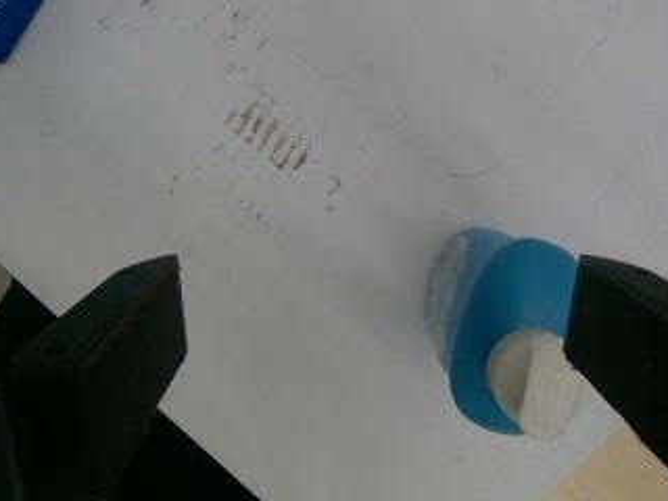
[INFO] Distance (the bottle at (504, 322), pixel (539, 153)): 203 millimetres
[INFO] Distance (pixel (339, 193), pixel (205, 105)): 128 millimetres
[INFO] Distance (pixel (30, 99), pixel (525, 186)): 409 millimetres
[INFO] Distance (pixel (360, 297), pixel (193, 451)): 200 millimetres
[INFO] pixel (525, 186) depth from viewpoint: 333 millimetres
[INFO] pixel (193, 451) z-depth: 389 millimetres
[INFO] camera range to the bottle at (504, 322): 174 millimetres
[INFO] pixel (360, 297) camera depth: 355 millimetres
